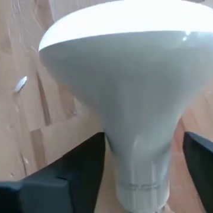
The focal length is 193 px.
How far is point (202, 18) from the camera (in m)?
0.06
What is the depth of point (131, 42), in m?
0.06
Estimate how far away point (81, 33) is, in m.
0.06
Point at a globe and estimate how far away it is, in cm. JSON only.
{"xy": [136, 54], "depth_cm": 6.1}
